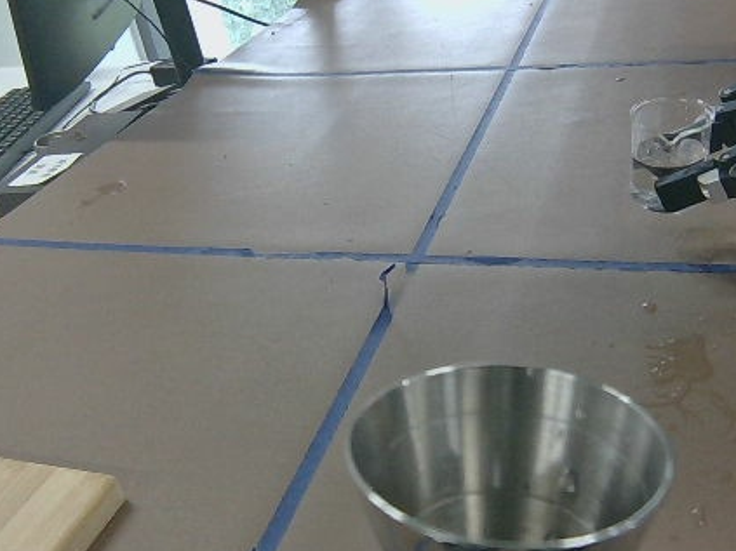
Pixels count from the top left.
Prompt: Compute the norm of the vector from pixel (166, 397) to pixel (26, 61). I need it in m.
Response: 0.522 m

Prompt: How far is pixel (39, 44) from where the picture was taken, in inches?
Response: 34.3 in

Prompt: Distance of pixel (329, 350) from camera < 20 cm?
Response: No

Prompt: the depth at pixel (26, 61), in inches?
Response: 33.9 in

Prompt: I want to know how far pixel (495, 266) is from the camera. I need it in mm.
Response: 551 mm

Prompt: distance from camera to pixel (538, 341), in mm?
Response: 475 mm

